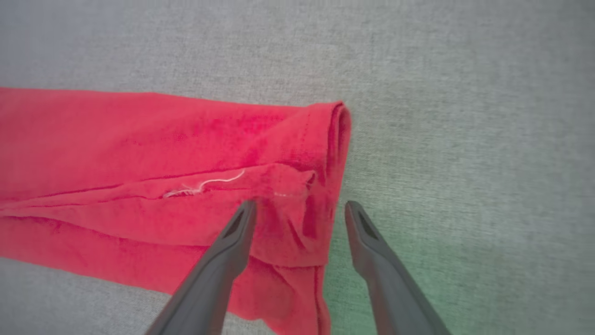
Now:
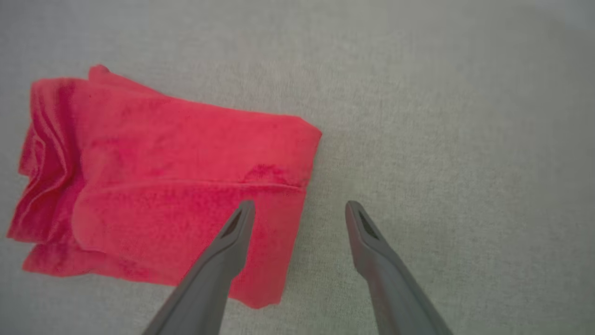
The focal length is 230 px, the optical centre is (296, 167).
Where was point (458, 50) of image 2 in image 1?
out of view
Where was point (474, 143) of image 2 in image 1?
[527, 80]
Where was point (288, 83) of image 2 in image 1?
[241, 30]
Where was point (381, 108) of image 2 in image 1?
[373, 44]
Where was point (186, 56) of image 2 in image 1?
[124, 19]
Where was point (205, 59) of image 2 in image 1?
[144, 19]
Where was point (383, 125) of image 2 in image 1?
[376, 69]
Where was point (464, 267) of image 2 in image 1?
[512, 281]
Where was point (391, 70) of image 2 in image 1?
out of view
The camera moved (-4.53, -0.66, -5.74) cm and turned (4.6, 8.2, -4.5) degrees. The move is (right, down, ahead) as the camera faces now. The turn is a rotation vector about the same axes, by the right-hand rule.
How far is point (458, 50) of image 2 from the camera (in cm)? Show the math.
Match in image 1: out of view, so can't triangulate
Depth by eye ~ 23.5 cm
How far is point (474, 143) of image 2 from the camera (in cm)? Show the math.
Match in image 1: (527, 80)
Lens distortion: too large to triangulate
Depth by eye ~ 19.7 cm
